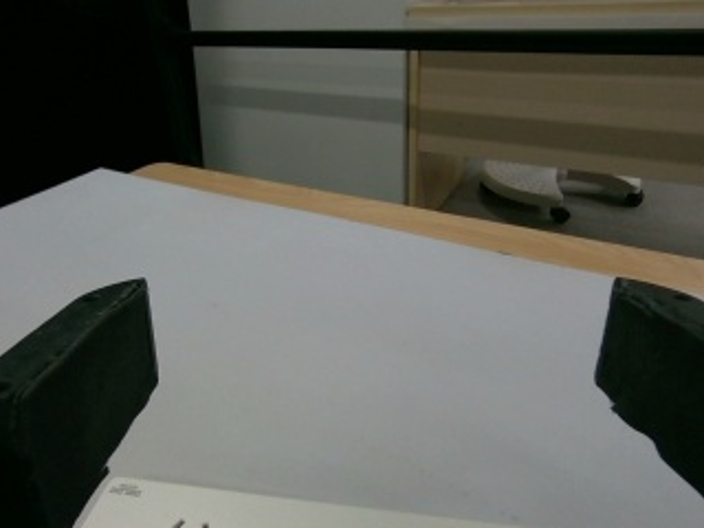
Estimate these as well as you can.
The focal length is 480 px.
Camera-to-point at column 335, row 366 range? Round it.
Roughly 31 cm.
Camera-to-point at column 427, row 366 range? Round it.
Roughly 31 cm.
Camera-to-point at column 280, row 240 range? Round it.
Roughly 46 cm.
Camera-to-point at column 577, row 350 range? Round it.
Roughly 31 cm.
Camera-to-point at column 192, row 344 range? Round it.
Roughly 33 cm.
